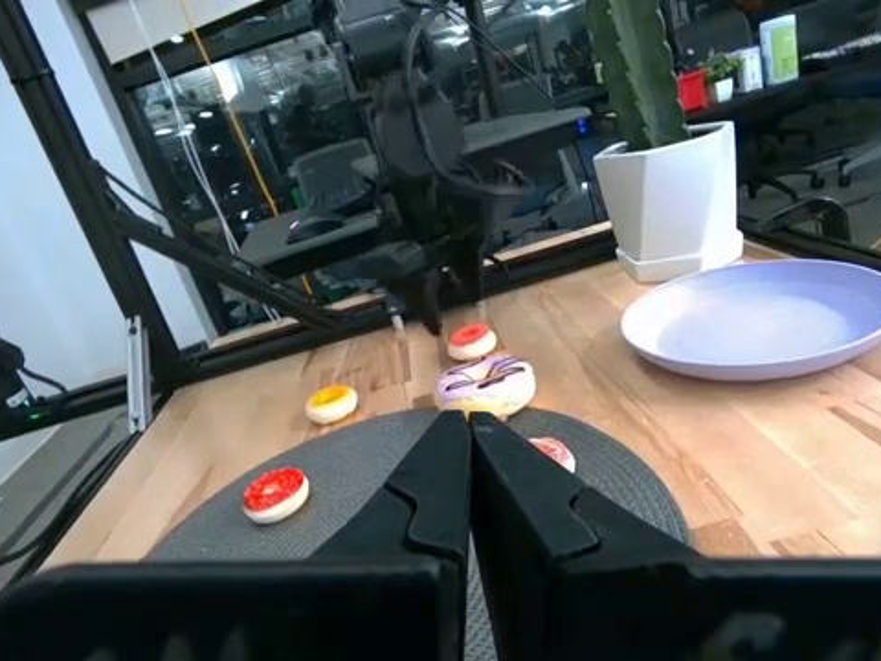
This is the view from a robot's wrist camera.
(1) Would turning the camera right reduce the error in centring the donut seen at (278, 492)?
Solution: no
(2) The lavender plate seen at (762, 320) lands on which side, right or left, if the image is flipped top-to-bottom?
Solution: right
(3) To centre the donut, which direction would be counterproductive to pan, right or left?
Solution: right
